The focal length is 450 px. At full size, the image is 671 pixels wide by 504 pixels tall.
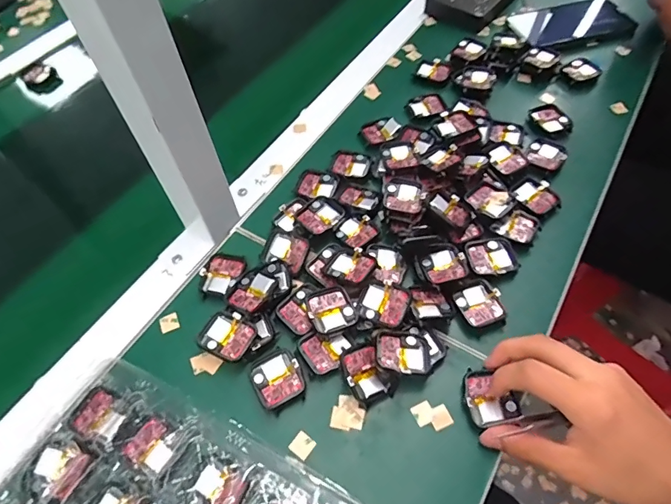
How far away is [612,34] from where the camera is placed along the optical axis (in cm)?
62.1

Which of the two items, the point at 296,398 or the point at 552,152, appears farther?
the point at 552,152

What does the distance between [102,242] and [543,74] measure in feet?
2.149

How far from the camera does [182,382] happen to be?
0.365 metres

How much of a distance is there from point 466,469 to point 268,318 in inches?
7.53

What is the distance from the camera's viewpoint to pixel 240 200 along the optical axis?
0.467 metres

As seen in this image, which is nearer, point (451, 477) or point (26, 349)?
point (451, 477)

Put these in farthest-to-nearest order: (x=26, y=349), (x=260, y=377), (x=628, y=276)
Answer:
(x=628, y=276) → (x=26, y=349) → (x=260, y=377)

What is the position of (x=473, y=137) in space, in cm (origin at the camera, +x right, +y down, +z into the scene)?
(14.5, -12.0, 47.0)

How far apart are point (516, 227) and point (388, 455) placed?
239 mm

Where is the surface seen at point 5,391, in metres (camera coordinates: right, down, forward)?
(-0.419, 0.177, 0.568)

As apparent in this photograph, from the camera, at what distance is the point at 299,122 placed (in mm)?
531

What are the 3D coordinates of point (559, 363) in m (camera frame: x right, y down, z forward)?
(0.154, 0.076, 0.308)

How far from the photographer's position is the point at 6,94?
2.084 feet

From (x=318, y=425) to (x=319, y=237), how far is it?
0.549 ft

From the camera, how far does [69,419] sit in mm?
336

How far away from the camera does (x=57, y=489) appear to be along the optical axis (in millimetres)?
312

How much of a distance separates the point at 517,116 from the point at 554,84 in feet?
0.264

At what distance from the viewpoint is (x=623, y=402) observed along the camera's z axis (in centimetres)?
28.2

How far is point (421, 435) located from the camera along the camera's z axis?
33.4 cm

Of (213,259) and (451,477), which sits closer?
(451,477)

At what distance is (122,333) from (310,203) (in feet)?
0.674

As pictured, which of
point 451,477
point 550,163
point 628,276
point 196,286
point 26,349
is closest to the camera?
point 451,477
